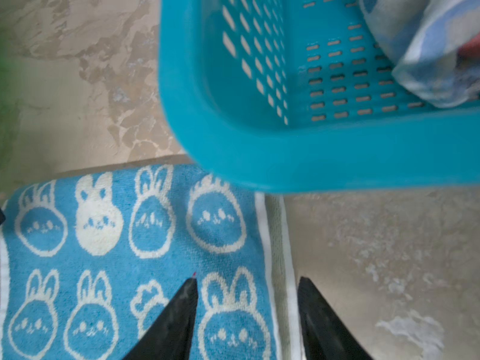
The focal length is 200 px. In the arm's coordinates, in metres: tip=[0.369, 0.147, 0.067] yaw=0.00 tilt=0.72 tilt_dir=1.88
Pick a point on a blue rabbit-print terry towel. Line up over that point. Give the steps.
Blue rabbit-print terry towel: at (108, 238)
Spot straight below the gripper: (264, 270)
Offset right in the image ≈ -0.134 m
Offset up in the image ≈ 0.020 m
Image right, in the arm's axes = (cos(yaw), sin(yaw)) = (cos(0.00), sin(0.00)) = (1.000, 0.000)
Image up, in the arm's axes = (-sin(yaw), cos(yaw)) = (0.000, 1.000)
Move = offset right × image right + offset up × image up = -0.134 × (1.000, 0.000) + 0.020 × (0.000, 1.000) = (-0.134, 0.020) m
Goal = tip + move = (0.369, 0.147) + (-0.134, 0.020) = (0.235, 0.167) m
Distance to move = √((-0.134)² + 0.020²) = 0.135 m
Lined up before the move (within 0.02 m)? 0.135 ≥ 0.02, so no
